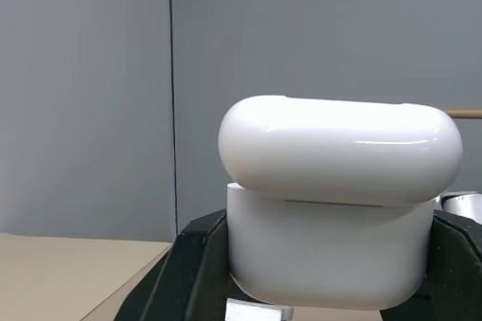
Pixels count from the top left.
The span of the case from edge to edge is 0.048 m.
